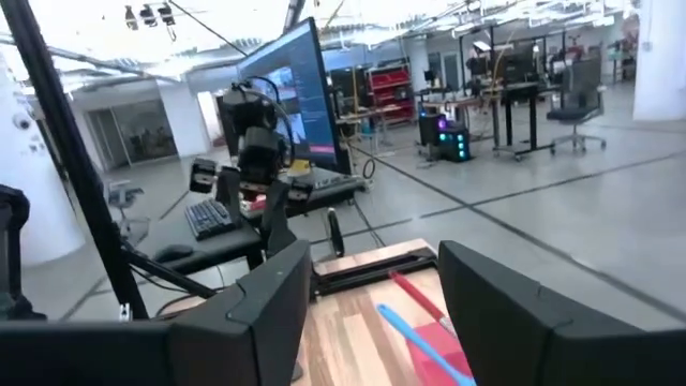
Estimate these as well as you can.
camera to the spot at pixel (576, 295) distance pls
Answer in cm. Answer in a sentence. In camera coordinates, the spot at pixel (576, 295) has a depth of 199.3 cm.
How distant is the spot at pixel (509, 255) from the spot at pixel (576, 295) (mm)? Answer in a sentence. The spot at pixel (576, 295) and the spot at pixel (509, 255) sit about 555 mm from each other.
